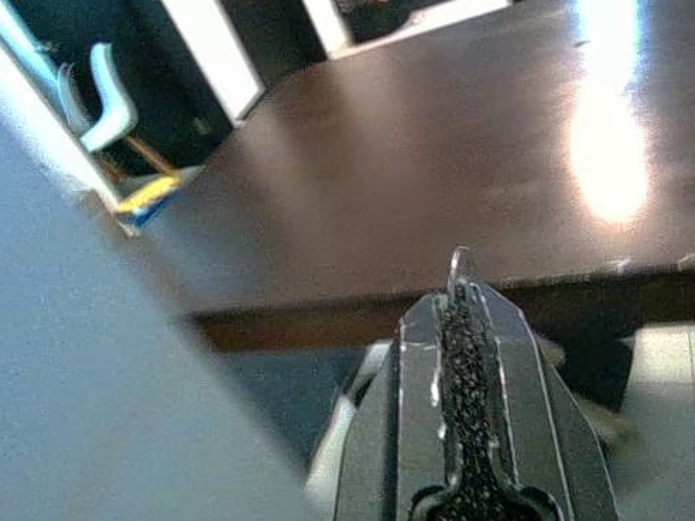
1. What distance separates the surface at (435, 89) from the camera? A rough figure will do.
roughly 0.81 metres
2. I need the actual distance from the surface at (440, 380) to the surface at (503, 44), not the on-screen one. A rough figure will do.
roughly 0.84 metres
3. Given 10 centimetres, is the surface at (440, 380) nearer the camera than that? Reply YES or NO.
YES
